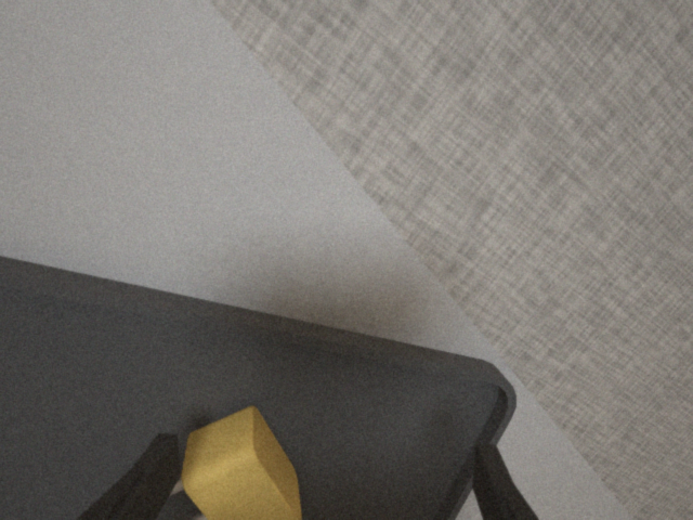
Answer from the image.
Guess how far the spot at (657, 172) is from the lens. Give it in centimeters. 15.8cm
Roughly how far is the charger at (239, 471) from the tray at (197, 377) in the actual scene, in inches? 1.3in
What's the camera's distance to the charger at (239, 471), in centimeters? 13.4cm
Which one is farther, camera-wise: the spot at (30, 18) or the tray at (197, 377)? the tray at (197, 377)
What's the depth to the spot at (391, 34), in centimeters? 12.3cm
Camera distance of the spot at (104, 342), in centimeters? 13.6cm
